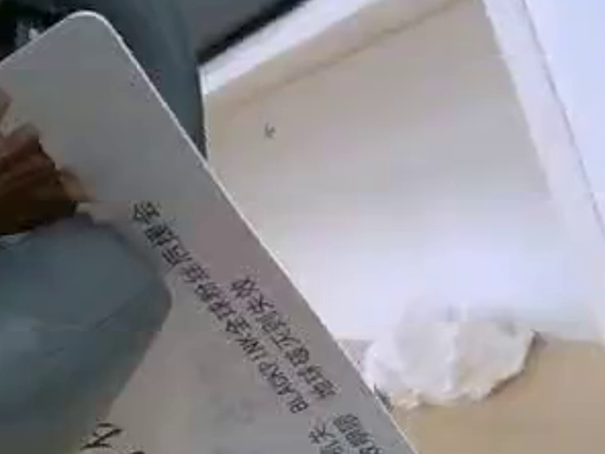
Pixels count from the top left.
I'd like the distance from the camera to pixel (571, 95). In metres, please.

0.334 m

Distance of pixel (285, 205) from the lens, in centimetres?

75.3 cm

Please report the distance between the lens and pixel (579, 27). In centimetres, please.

33.6 cm

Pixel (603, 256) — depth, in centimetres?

33.9 cm

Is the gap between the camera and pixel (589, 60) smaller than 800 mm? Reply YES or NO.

YES

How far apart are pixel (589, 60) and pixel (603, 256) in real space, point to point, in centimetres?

6.8 cm

